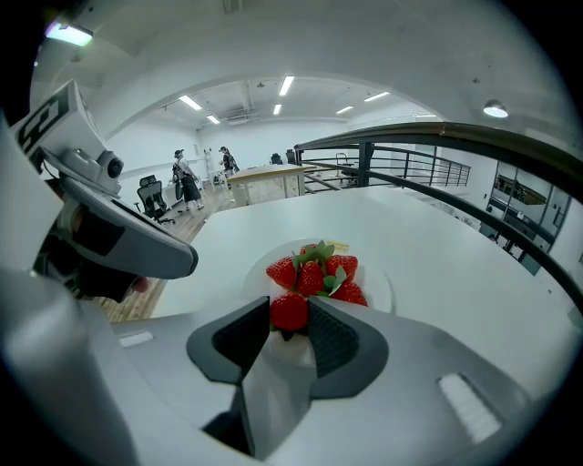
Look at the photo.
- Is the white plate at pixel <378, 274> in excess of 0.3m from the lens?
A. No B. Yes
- A
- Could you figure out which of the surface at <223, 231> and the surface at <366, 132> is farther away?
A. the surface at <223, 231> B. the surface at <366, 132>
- B
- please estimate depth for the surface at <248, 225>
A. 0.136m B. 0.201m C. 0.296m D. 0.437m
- C
